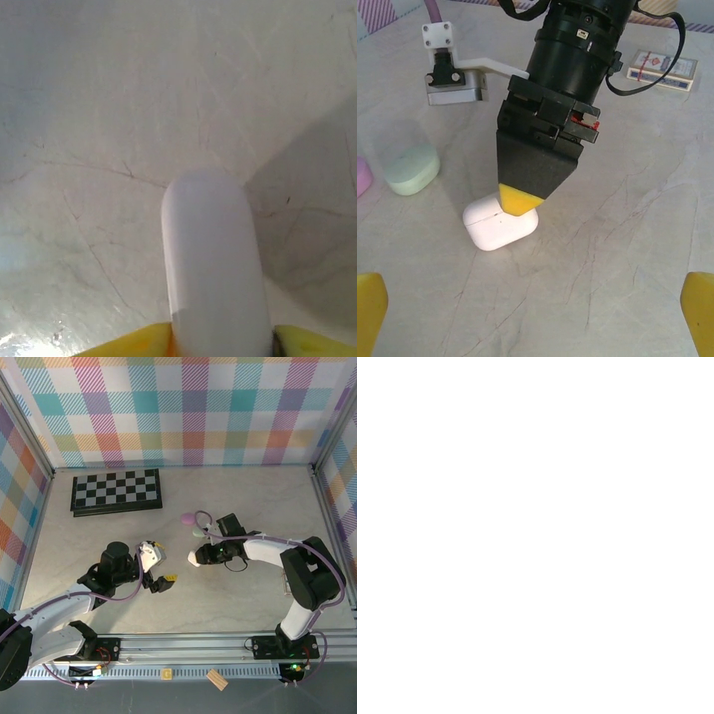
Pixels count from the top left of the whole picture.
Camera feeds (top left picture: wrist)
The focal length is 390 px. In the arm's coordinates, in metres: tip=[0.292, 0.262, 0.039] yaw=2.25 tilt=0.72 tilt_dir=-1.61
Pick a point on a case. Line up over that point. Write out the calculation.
Case: at (213, 285)
Spot straight below the gripper: (224, 345)
Gap right in the image: about 0.005 m (measured parallel to the ground, though from here the point appears left of the landing spot)
Gap up in the image: about 0.017 m
Image right, in the arm's axes = (cos(yaw), sin(yaw)) = (cos(2.25), sin(2.25)) = (-0.628, 0.778)
Image up, in the arm's axes = (-sin(yaw), cos(yaw)) = (-0.778, -0.628)
Move = gap right * image right + gap up * image up = 0.005 * (-0.628, 0.778) + 0.017 * (-0.778, -0.628) = (-0.016, -0.007) m
New position = tip + move = (0.292, 0.262) + (-0.016, -0.007) = (0.276, 0.255) m
Distance to move = sqrt((-0.016)^2 + (-0.007)^2) = 0.017 m
Lined up to begin with (within 0.02 m)? 0.017 < 0.02, so yes
